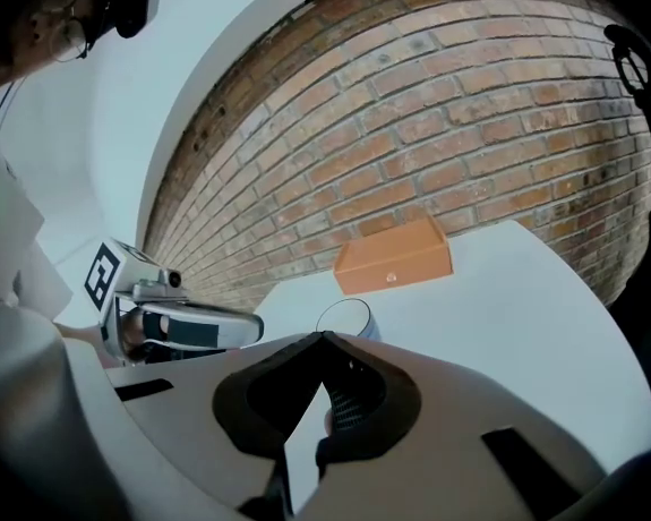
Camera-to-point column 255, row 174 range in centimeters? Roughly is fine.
46 centimetres
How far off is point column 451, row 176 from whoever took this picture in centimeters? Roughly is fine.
31 centimetres
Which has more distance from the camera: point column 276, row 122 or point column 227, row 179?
Point column 227, row 179
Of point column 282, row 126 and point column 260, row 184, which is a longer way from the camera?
Point column 260, row 184
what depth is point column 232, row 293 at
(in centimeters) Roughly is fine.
90 centimetres
